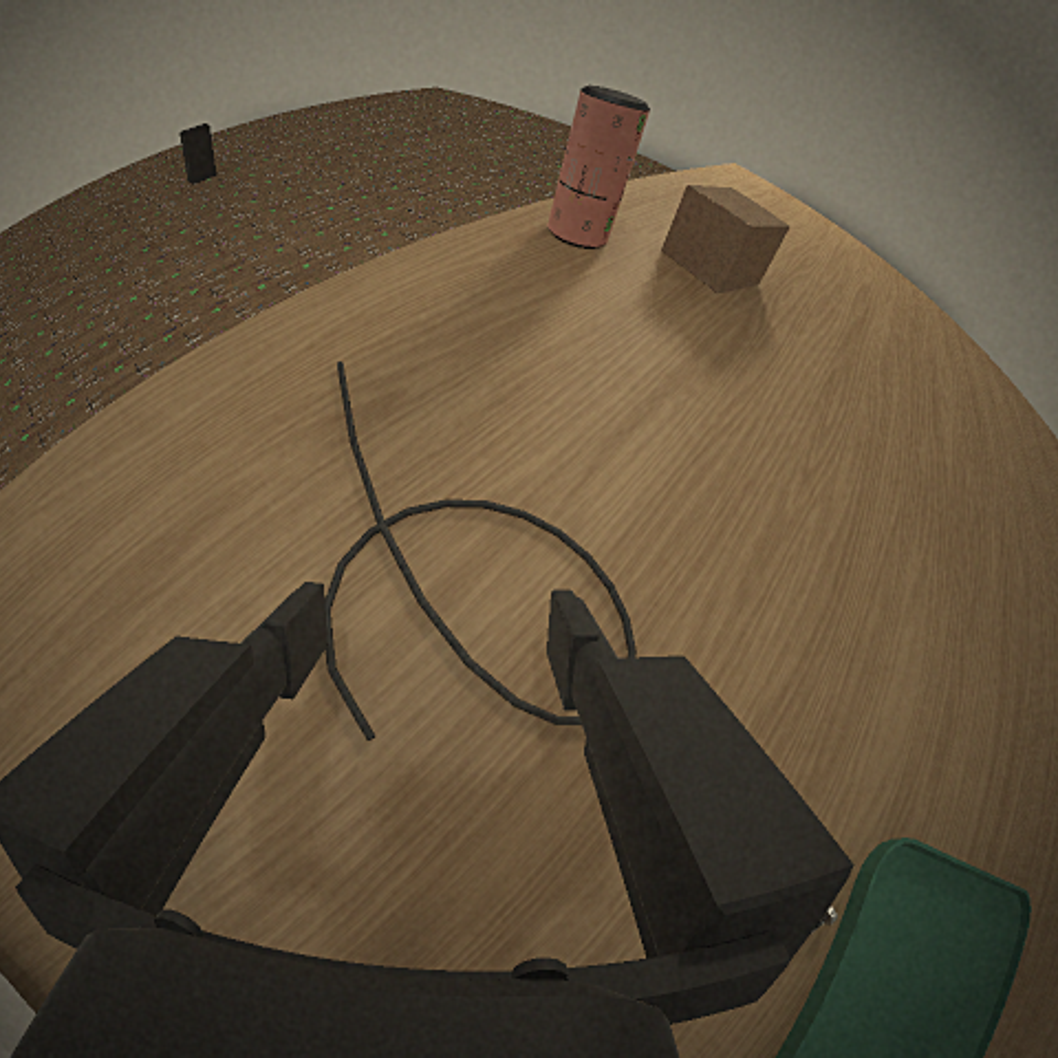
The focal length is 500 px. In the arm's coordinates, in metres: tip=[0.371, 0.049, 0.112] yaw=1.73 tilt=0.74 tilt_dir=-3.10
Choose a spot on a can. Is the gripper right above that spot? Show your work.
Can: at (596, 166)
Spot straight below the gripper: (429, 656)
Offset right in the image ≈ 0.091 m
Offset up in the image ≈ 0.330 m
Image right, in the arm's axes = (cos(yaw), sin(yaw)) = (cos(1.73), sin(1.73)) = (-0.159, 0.987)
Image up, in the arm's axes = (-sin(yaw), cos(yaw)) = (-0.987, -0.159)
Move = offset right · image right + offset up · image up = 0.091 · (-0.159, 0.987) + 0.330 · (-0.987, -0.159) = (-0.340, 0.037) m
Target = tip + move = (0.371, 0.049) + (-0.340, 0.037) = (0.031, 0.086) m
Length of the move = √((-0.340)² + 0.037²) = 0.342 m
Lined up (within 0.02 m)? 0.342 ≥ 0.02, so no
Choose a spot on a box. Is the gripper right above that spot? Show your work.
Box: at (724, 236)
Spot straight below the gripper: (429, 656)
Offset right in the image ≈ 0.210 m
Offset up in the image ≈ 0.323 m
Image right, in the arm's axes = (cos(yaw), sin(yaw)) = (cos(1.73), sin(1.73)) = (-0.159, 0.987)
Image up, in the arm's axes = (-sin(yaw), cos(yaw)) = (-0.987, -0.159)
Move = offset right · image right + offset up · image up = 0.210 · (-0.159, 0.987) + 0.323 · (-0.987, -0.159) = (-0.352, 0.156) m
Target = tip + move = (0.371, 0.049) + (-0.352, 0.156) = (0.019, 0.205) m
Length of the move = √((-0.352)² + 0.156²) = 0.385 m
Lined up (within 0.02 m)? 0.385 ≥ 0.02, so no
